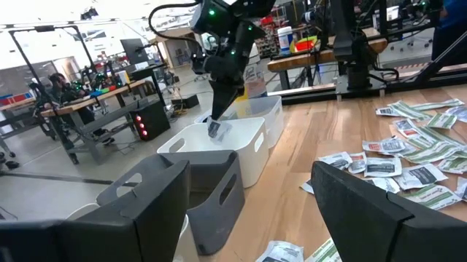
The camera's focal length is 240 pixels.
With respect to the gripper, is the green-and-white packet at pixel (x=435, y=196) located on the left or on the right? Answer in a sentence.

It's right for the green-and-white packet at pixel (x=435, y=196).

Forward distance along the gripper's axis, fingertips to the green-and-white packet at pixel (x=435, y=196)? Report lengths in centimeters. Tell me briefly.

Around 15.1 centimeters forward.

